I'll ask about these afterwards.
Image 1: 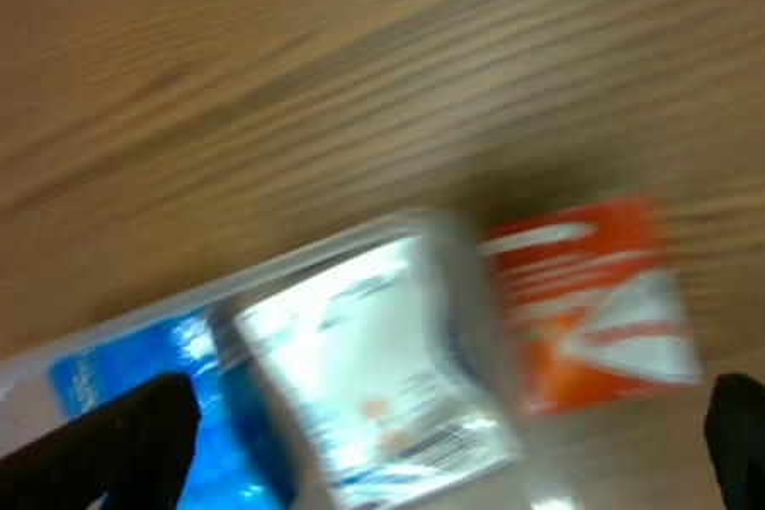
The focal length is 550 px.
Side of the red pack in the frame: right.
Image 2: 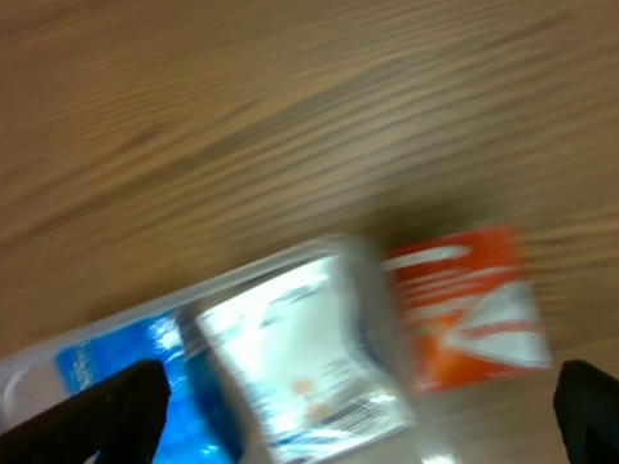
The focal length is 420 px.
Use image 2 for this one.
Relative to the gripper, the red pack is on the right.
